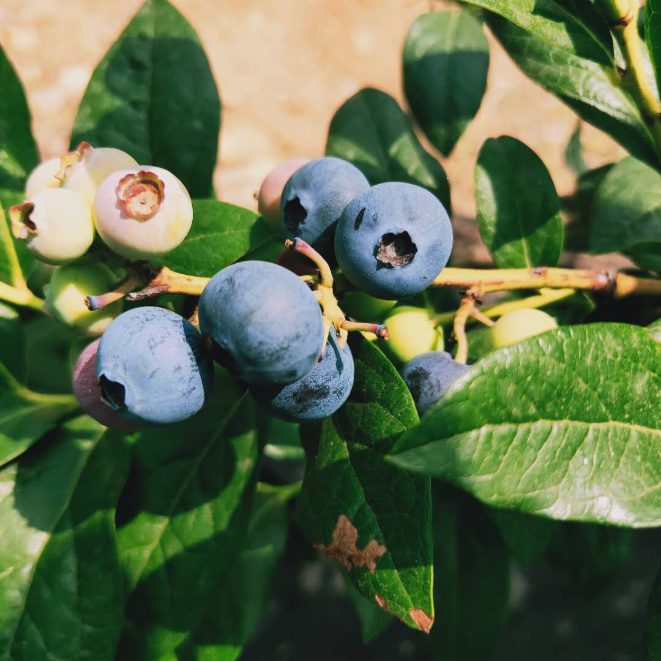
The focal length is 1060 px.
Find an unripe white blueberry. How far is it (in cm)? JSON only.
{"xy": [142, 212], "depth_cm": 13.2}
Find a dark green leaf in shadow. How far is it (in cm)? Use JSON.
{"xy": [445, 73], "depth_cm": 20.1}
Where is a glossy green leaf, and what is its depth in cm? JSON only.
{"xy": [370, 492], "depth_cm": 14.1}
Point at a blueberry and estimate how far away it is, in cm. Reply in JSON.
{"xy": [261, 322], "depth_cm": 12.0}
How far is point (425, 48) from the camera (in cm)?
20.4
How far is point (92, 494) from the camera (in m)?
0.165
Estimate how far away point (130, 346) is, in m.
0.125
